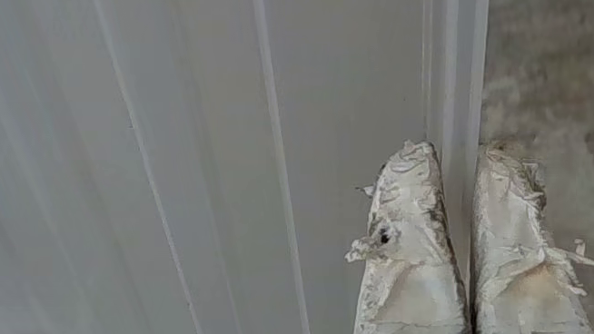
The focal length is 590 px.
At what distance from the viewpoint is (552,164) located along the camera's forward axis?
0.666 meters

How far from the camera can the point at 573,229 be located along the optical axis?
632 millimetres

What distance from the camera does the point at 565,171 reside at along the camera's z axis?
2.160 feet

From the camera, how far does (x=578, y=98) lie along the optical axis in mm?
691

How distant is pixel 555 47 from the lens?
72.5 cm
